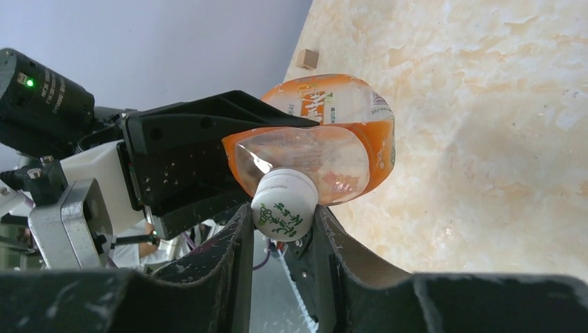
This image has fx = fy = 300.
please estimate depth for the spot at pixel x=254, y=155
(Unit: cm) Leave out the unit.
17.7
In terms of depth, which comes first from the camera: the spot at pixel x=365, y=16 or the spot at pixel x=161, y=32?
spot at pixel x=365, y=16
Depth-wise, the spot at pixel x=447, y=116 or the spot at pixel x=152, y=105: which comes first?
spot at pixel x=447, y=116
What distance separates the spot at pixel x=35, y=172 from the camera in cm? Leave out the unit.
14.0
